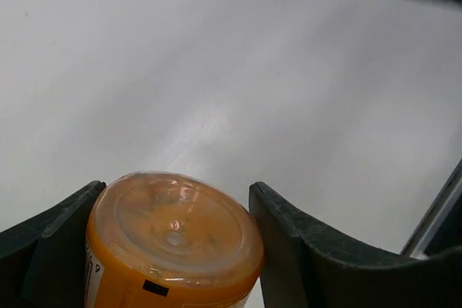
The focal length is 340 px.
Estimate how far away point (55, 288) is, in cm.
9.3
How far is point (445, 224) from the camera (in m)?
0.39
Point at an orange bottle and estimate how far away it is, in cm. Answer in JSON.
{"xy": [176, 250], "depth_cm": 9.8}
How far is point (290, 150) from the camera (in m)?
0.40
